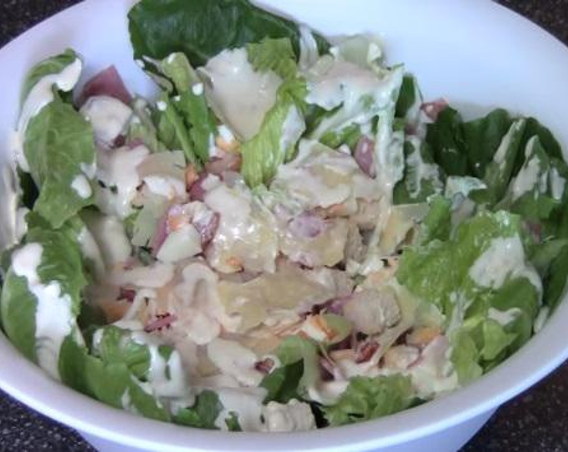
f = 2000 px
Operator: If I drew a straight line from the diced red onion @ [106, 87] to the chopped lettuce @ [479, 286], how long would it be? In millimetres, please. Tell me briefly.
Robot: Looks like 219 mm.
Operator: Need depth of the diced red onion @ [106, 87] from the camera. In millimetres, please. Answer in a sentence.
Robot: It's about 958 mm away.
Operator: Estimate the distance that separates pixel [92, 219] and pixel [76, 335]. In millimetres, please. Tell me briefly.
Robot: About 87 mm, straight-line.
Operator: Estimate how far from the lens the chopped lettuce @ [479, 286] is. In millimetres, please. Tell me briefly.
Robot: 852 mm, roughly.
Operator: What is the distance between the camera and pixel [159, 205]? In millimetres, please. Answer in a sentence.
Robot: The camera is 901 mm from pixel [159, 205].
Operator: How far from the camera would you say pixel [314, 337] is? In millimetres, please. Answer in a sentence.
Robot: That's 850 mm.
